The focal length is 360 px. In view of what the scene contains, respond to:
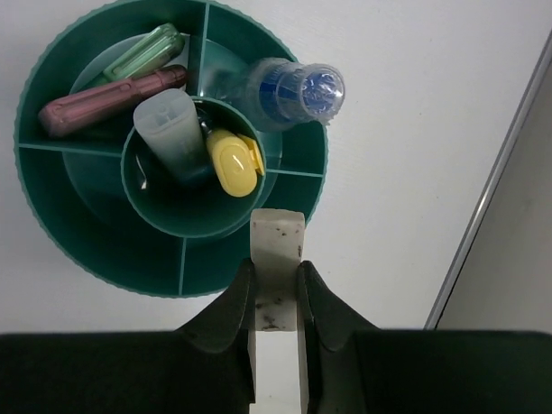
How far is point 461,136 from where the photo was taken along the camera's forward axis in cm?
34.7

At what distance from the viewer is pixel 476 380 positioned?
0.098 feet

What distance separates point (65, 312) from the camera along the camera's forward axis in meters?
0.268

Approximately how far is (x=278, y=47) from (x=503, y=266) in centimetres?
37.9

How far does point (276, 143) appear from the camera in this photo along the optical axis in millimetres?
248

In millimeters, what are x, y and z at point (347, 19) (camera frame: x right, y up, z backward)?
(57, 149, -281)

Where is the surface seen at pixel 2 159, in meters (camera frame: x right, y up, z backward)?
(-0.177, 0.031, -0.232)

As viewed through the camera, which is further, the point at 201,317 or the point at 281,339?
the point at 281,339

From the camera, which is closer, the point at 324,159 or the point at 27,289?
the point at 324,159

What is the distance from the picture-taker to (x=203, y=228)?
0.540 ft

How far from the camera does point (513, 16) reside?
1.083 feet

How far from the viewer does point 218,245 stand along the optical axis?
23.8 cm

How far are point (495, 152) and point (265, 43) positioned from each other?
30.2 centimetres

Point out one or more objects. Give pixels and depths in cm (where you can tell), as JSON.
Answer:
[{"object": "light-blue marker", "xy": [175, 137], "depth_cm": 14.1}, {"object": "grey eraser block", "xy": [277, 242], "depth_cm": 12.9}, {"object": "clear-blue tube", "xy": [292, 90]}, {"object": "yellow marker", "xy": [232, 164], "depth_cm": 13.4}, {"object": "green marker", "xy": [143, 52], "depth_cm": 19.5}, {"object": "teal tub", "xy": [44, 218], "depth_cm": 16.1}]

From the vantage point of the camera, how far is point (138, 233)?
234 mm

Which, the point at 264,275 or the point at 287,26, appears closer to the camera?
the point at 264,275

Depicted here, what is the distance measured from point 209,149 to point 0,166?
17.7cm

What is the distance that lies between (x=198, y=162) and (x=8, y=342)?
14.5cm
